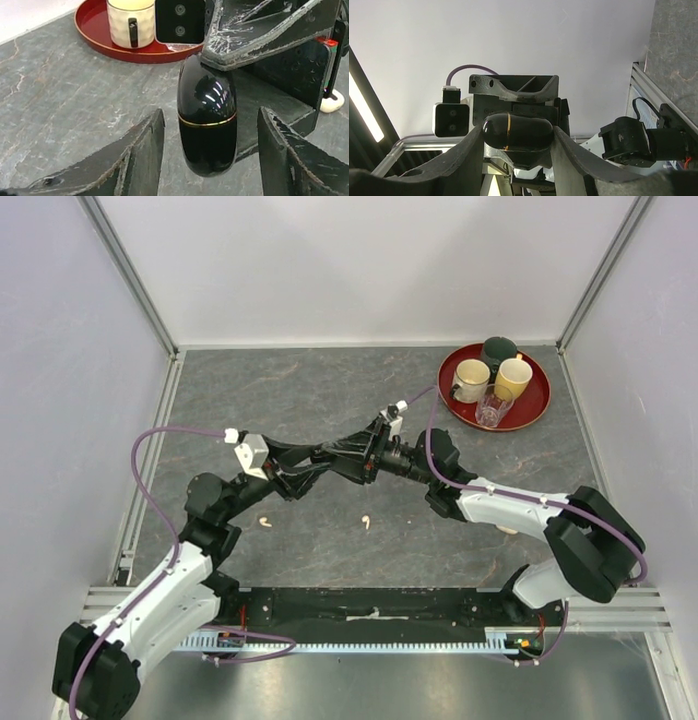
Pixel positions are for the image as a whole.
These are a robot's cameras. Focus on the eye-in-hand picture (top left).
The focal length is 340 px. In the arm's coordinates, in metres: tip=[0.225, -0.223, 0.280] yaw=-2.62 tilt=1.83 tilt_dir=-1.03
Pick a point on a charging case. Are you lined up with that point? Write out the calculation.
Charging case: at (206, 117)
Spot straight below the gripper: (210, 117)
Gap right in the picture ≈ -0.003 m
Gap up in the picture ≈ -0.019 m
Picture right, in the arm's axes = (cos(yaw), sin(yaw)) = (cos(-2.62), sin(-2.62)) = (-0.867, -0.498)
Picture up, in the arm's axes = (-sin(yaw), cos(yaw)) = (0.498, -0.867)
Move = gap right × picture right + gap up × picture up = -0.003 × (-0.867, -0.498) + (-0.019) × (0.498, -0.867) = (-0.007, 0.018) m
Goal = tip + move = (0.225, -0.223) + (-0.007, 0.018) = (0.218, -0.205) m
Length of the move = √((-0.007)² + 0.018²) = 0.019 m
Lined up (within 0.02 m)? 0.019 < 0.02, so yes
